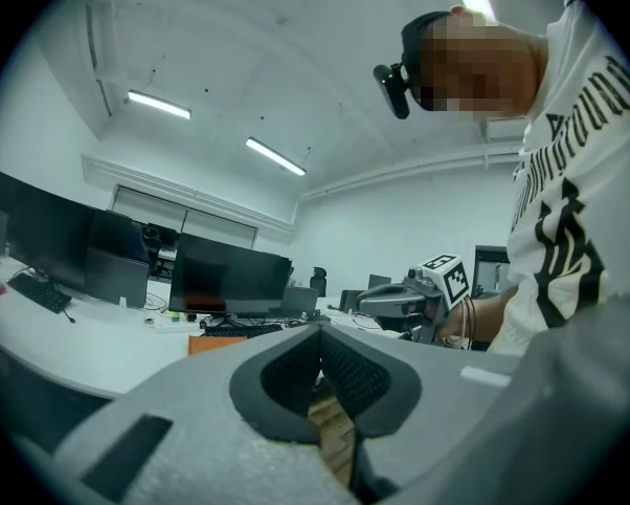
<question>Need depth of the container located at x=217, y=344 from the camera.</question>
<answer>Approximately 534 millimetres.</answer>
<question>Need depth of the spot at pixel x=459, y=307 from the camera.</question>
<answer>Approximately 200 millimetres.</answer>
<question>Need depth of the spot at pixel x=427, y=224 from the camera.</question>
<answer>Approximately 2055 millimetres.</answer>
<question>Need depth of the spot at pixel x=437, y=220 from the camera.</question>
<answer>Approximately 1952 millimetres.</answer>
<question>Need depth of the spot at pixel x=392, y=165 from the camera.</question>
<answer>Approximately 2238 millimetres.</answer>
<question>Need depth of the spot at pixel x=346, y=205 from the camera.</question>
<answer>Approximately 3246 millimetres.</answer>
